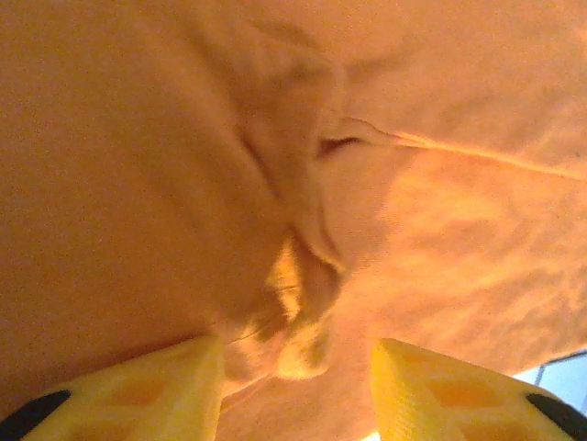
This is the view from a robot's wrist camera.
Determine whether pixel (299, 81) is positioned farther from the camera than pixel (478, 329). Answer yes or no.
No.
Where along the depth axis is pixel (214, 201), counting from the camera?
Relative to the camera, pixel (214, 201) sits at a depth of 84 mm.
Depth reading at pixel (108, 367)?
As far as I can tell, pixel (108, 367) is 75 mm from the camera.
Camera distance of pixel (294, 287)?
Relative to the camera, pixel (294, 287) sits at a depth of 99 mm.
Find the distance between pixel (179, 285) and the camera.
The depth at pixel (179, 285) is 85 mm.
